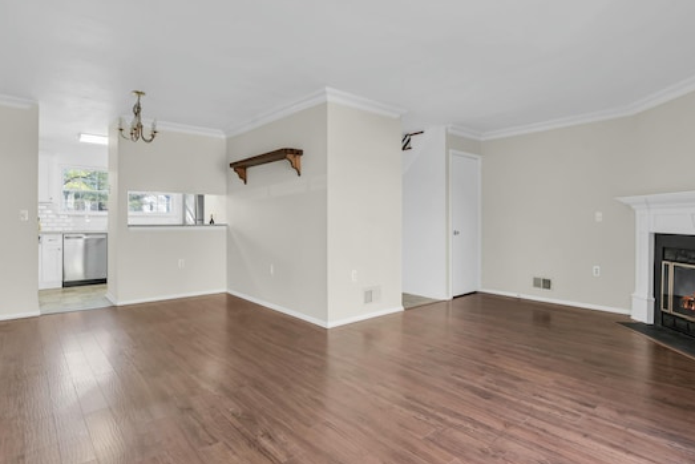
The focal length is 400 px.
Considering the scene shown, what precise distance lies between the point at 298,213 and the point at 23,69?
8.73 feet

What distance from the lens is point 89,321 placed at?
435 centimetres

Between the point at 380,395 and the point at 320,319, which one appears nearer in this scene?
the point at 380,395

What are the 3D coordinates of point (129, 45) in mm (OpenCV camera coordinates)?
(-1564, -1339, 2911)

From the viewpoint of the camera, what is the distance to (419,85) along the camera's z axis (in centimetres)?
373

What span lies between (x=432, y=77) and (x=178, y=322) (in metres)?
3.50

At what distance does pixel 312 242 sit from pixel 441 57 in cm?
214

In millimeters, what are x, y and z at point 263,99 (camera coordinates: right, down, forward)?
(-867, -1385, 4188)

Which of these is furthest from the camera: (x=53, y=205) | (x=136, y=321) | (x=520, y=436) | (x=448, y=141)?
(x=53, y=205)

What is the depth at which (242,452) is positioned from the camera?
191 centimetres

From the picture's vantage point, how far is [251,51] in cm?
301

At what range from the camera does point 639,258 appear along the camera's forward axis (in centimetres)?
420

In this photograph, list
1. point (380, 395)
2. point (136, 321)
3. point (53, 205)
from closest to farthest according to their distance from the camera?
1. point (380, 395)
2. point (136, 321)
3. point (53, 205)

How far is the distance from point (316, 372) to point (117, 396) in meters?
1.24

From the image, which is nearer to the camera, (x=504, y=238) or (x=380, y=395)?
(x=380, y=395)

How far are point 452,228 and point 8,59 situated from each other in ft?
15.7

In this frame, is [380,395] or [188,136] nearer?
[380,395]

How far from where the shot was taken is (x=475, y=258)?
576cm

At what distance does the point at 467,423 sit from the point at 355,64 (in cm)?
268

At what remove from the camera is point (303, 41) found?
2.84 m

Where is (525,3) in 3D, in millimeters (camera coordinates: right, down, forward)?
(1045, -1341, 2308)

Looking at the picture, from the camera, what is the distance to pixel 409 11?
2419 mm

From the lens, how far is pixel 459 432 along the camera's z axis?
207 cm
